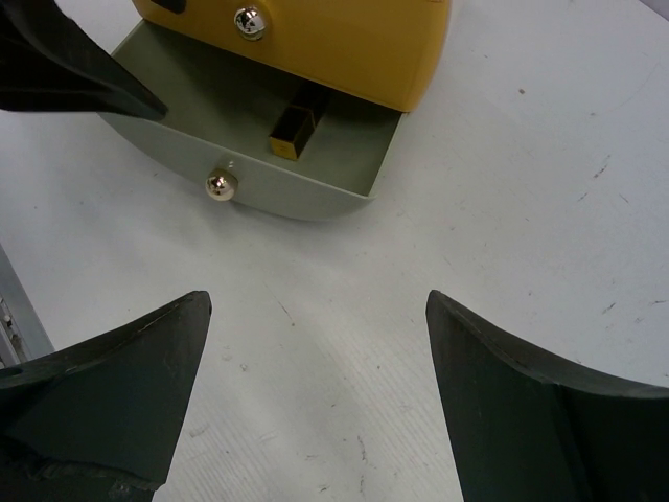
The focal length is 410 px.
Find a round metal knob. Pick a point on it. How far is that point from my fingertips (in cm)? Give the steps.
Where the fingertips would meet: at (317, 302), depth ≈ 14.9 cm
Round metal knob: at (222, 183), depth ≈ 29.1 cm
Ahead = object depth - fingertip depth = 29.1 - 14.9 = 14.2 cm
Right of the fingertips ≈ -7.4 cm
Down from the fingertips ≈ -6.9 cm
Total distance = √(ahead² + right² + down²) = √(14.2² + (-7.4)² + (-6.9)²) = 17.4 cm
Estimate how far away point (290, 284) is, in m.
0.33
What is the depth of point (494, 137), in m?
0.39
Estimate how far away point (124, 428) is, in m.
0.09
